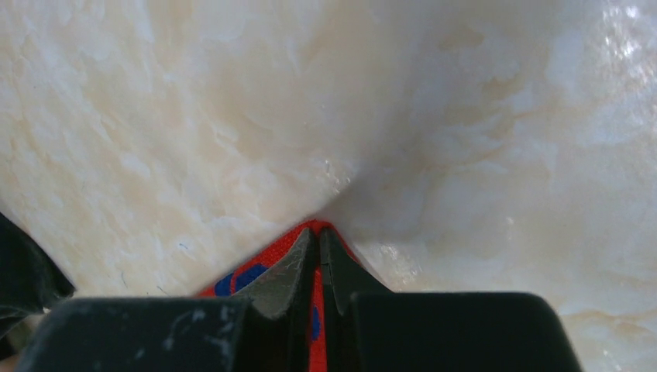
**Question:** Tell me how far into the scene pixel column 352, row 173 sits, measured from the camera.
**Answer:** Roughly 133 mm from the viewpoint.

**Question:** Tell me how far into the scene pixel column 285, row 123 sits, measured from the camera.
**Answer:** Roughly 137 mm from the viewpoint.

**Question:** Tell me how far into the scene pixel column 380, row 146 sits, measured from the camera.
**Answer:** Roughly 123 mm from the viewpoint.

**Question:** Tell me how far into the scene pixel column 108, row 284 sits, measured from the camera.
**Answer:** Roughly 295 mm from the viewpoint.

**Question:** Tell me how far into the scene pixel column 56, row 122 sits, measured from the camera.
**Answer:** Roughly 216 mm from the viewpoint.

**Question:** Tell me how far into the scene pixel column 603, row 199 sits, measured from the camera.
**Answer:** Roughly 98 mm from the viewpoint.

